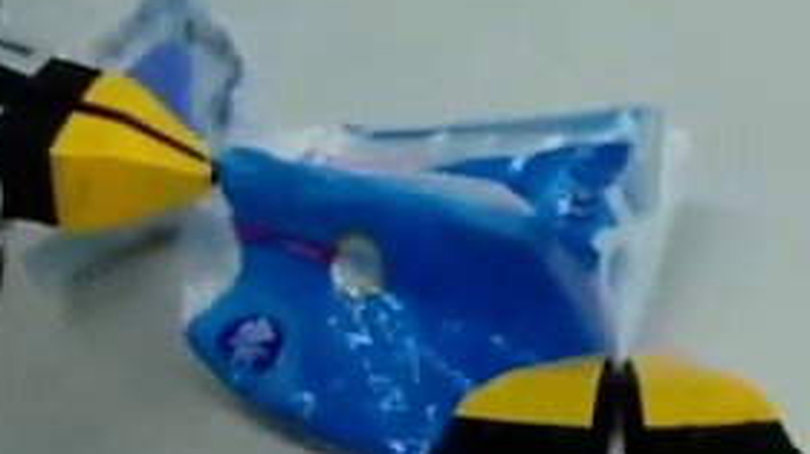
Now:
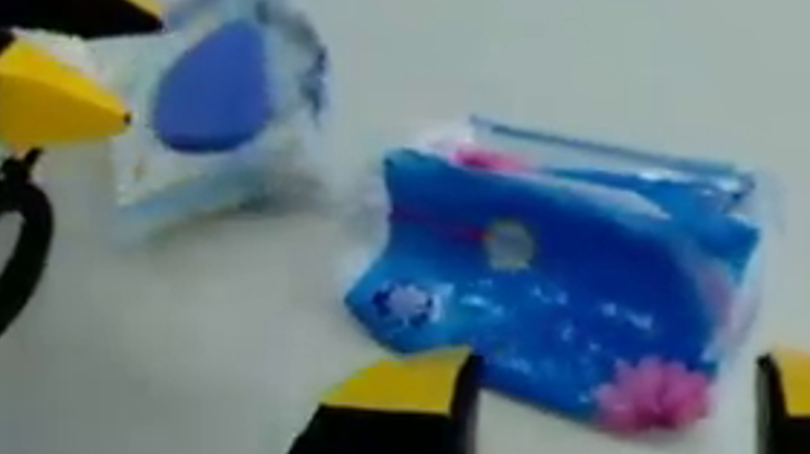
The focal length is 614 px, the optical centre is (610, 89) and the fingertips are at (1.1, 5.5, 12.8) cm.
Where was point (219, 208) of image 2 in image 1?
[135, 241]
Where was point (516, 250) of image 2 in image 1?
[363, 266]
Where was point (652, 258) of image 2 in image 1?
[514, 259]
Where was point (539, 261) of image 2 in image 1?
[389, 277]
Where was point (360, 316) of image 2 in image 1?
[205, 360]
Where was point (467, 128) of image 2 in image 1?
[339, 136]
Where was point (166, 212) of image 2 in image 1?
[90, 249]
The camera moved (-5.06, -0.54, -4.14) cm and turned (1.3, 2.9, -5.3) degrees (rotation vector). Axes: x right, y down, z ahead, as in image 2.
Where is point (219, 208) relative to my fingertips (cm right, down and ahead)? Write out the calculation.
Same point in image 1: (135, 241)
Lens distortion: too large to triangulate
Estimated depth ≈ 22.6 cm
Right of the camera ≈ -17.2 cm
Down from the camera ≈ 5.2 cm
Offset = (right, down, depth) - fingertips = (-17.2, 5.2, 22.6) - (1.1, 5.5, 12.8) = (-18.3, -0.3, 9.8) cm
Between the fingers? no
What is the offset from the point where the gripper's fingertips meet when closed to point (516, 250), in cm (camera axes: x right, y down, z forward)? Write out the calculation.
Same point in image 1: (363, 266)
Lens distortion: too large to triangulate
Estimated depth ≈ 20.5 cm
Right of the camera ≈ -3.2 cm
Down from the camera ≈ 5.6 cm
Offset = (right, down, depth) - fingertips = (-3.2, 5.6, 20.5) - (1.1, 5.5, 12.8) = (-4.3, 0.1, 7.7) cm
Between the fingers? no
